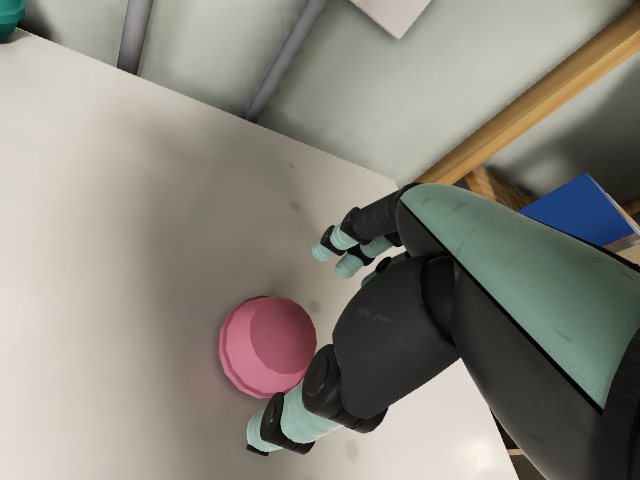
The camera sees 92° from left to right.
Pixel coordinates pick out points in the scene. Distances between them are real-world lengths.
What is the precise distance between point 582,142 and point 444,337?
2.709ft

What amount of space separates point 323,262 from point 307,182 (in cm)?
11.1

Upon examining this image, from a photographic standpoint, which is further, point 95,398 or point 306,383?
point 95,398

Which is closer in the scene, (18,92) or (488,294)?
(488,294)

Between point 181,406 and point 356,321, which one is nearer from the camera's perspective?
point 356,321

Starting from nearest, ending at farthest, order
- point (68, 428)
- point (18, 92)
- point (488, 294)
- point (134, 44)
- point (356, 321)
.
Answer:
point (488, 294), point (356, 321), point (68, 428), point (18, 92), point (134, 44)

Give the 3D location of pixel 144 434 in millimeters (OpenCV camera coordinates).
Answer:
(-96, 106, 168)

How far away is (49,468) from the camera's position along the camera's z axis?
0.14 metres

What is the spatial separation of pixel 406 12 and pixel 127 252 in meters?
0.38

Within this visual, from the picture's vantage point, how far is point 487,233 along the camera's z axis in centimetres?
7.0

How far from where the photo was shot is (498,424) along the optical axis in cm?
126.7

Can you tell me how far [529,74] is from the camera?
0.47m

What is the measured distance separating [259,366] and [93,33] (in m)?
0.38

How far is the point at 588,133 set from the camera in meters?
0.64

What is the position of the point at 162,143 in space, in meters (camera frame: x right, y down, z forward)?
(-0.141, -0.087, 0.276)

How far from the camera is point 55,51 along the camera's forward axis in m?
0.26

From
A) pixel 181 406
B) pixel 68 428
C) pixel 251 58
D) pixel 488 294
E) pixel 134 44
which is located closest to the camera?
pixel 488 294

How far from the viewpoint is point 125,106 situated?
0.27 meters

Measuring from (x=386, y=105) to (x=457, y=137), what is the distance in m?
0.18

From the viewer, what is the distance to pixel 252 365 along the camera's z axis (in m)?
0.18

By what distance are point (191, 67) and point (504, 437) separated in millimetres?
1601

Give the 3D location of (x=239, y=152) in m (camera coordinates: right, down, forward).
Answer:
(-0.087, -0.094, 0.331)

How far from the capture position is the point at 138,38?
0.970 feet
